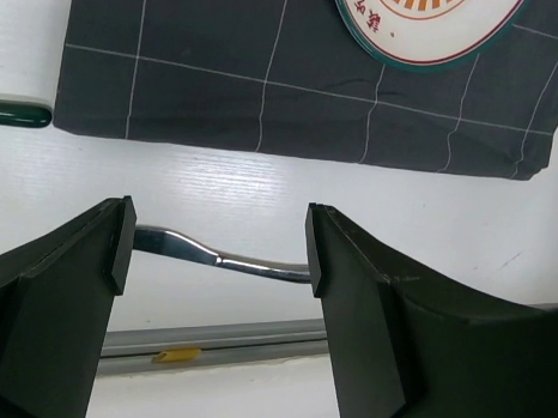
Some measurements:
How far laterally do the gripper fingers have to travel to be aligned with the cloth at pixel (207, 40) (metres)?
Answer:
left: 0.015 m
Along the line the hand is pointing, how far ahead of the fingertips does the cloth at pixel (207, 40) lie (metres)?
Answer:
0.182 m
